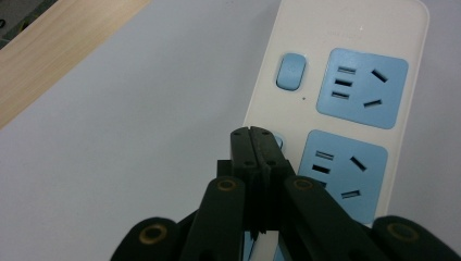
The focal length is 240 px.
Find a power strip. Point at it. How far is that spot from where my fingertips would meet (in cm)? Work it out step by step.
Where the fingertips would meet: at (250, 146), depth ≈ 11.4 cm
Power strip: at (331, 102), depth ≈ 11.1 cm
Forward = object depth − fingertip depth = 11.1 − 11.4 = -0.3 cm
Right of the fingertips ≈ 3.8 cm
Down from the fingertips ≈ -2.1 cm
Distance = √(forward² + right² + down²) = √((-0.3)² + 3.8² + (-2.1)²) = 4.4 cm
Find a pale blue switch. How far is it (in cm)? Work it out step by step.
Location: (290, 72)
Opposite edges: (286, 89), (295, 55)
Apparent span = √((295 − 286)² + (89 − 55)²) = 35 px
True span ≈ 1.8 cm
Distance = focal length × true span ÷ apparent span = 240 × 1.8 ÷ 35 = 12.3 cm
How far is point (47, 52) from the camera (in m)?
0.224
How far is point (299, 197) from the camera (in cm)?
6.5
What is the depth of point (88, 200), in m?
0.159
